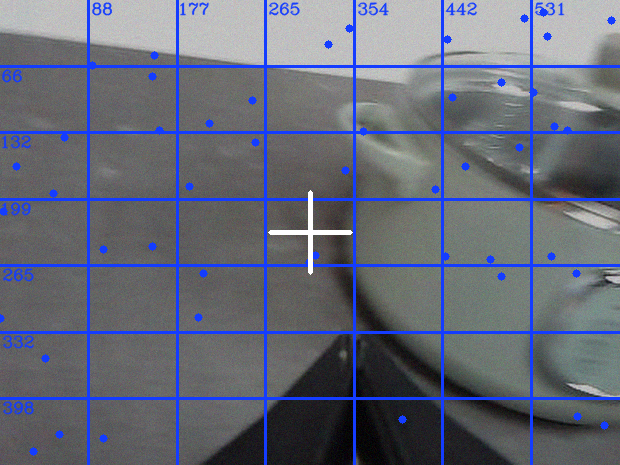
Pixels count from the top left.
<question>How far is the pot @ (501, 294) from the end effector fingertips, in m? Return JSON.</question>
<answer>{"estimate_m": 0.214}</answer>
